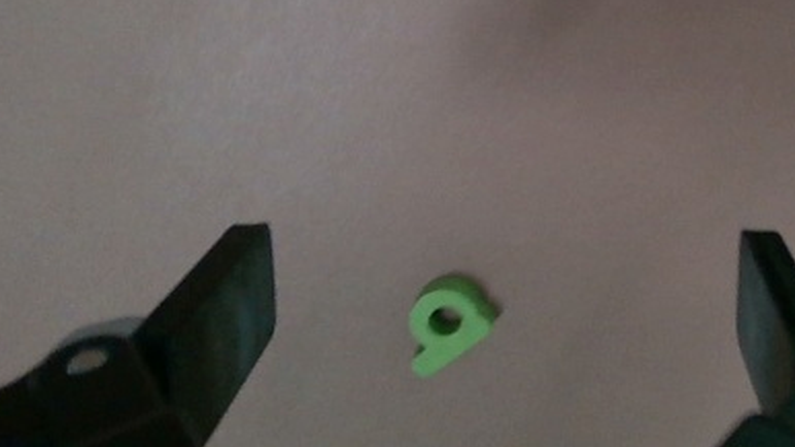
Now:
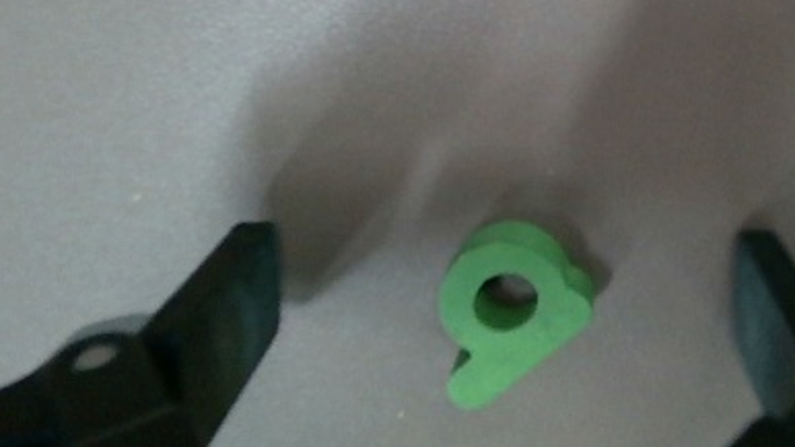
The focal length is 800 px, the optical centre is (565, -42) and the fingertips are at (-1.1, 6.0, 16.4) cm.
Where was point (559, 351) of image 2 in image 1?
[473, 347]
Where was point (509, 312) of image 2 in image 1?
[447, 326]
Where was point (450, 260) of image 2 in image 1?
[415, 297]
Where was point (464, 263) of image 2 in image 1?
[424, 300]
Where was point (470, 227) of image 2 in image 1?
[429, 277]
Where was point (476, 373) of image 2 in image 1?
[428, 358]
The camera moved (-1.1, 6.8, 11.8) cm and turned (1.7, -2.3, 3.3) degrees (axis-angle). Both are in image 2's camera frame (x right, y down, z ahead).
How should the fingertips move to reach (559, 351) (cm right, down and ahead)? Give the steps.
Match in image 1: (473, 347)
Lens distortion: small
Corrected for the turn = (473, 347) rotated by (-1.7, 2.3, -3.3) degrees = (528, 379)
Disparity in x = 528 − 559 = -31 px
Pixels from centre = 528 − 565 = -37 px
Depth = (focal length × move right − pixels from centre × move ahead) / disparity = (800 × (-1.1) − (-37) × 11.8) / (-31) = (-880 − (-436.6)) / (-31) = -443.4 / (-31) = 14.3 cm
Right of the camera = (x − centre x) × depth / focal length = (559 − 565) × 14.3 / 800 = -0.1 cm
Down from the camera = (y − centre y) × depth / focal length = (351 − (-42)) × 14.3 / 800 = 7.0 cm
From the fingertips = (right, down, depth) − fingertips = (-0.1, 7.0, 14.3) − (-1.1, 6.0, 16.4) = (1.0, 1.0, -2.1) cm
Between the fingers? yes
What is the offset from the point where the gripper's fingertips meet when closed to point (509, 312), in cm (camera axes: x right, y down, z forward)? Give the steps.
Match in image 1: (447, 326)
Lens distortion: too large to triangulate
Estimated depth ≈ 14.5 cm
Right of the camera = (x − centre x) × depth / focal length = (509 − 565) × 14.5 / 800 = -1.0 cm
Down from the camera = (y − centre y) × depth / focal length = (312 − (-42)) × 14.5 / 800 = 6.4 cm
From the fingertips = (right, down, depth) − fingertips = (-1.0, 6.4, 14.5) − (-1.1, 6.0, 16.4) = (0.1, 0.4, -1.9) cm
Between the fingers? yes
